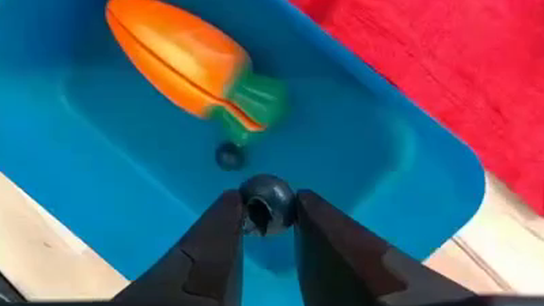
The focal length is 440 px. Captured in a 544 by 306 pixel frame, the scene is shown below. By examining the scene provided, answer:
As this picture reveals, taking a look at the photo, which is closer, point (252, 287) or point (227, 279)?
point (227, 279)

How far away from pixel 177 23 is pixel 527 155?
0.17 m

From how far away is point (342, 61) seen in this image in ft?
0.70

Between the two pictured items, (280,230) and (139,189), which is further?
(139,189)

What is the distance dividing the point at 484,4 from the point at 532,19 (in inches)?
0.86

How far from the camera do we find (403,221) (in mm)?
184

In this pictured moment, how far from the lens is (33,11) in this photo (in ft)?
0.58

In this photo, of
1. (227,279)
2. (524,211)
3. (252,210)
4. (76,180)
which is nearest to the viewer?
(227,279)

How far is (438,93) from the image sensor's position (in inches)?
8.41

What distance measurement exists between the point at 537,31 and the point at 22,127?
0.24 meters

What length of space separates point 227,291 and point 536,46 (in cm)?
20.2

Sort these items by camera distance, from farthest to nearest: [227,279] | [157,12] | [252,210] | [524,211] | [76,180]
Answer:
[524,211] > [76,180] > [157,12] > [252,210] > [227,279]

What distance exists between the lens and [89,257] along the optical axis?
258 mm

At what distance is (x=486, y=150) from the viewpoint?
21.8cm

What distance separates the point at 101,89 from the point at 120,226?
80mm

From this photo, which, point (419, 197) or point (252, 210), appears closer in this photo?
point (252, 210)

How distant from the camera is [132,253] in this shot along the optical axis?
0.19 metres

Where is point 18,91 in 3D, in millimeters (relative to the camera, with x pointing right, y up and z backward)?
(-124, 30, -203)

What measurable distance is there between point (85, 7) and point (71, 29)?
0.01 metres

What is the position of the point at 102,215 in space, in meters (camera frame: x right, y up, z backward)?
(-0.077, -0.029, -0.195)

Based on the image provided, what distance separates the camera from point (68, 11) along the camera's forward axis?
198 mm

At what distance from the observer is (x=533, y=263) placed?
23.1 cm

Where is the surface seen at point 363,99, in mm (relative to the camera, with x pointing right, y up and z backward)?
(44, 26, -219)
